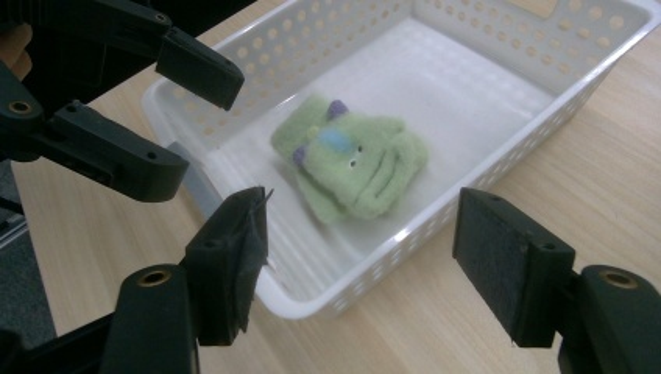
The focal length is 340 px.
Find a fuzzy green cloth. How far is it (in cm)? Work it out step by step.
Position in the image: (354, 153)
Endpoints: (304, 197), (384, 117)
Size in pixels = √((384 − 304)² + (197 − 117)²) = 113 px
True size ≈ 8.2 cm
Distance = focal length × true size ÷ size in pixels = 340 × 8.2 ÷ 113 = 24.7 cm
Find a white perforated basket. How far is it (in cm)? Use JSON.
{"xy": [485, 69], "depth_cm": 31.1}
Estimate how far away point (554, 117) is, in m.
0.213
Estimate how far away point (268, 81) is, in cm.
31.3
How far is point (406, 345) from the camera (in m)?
0.214
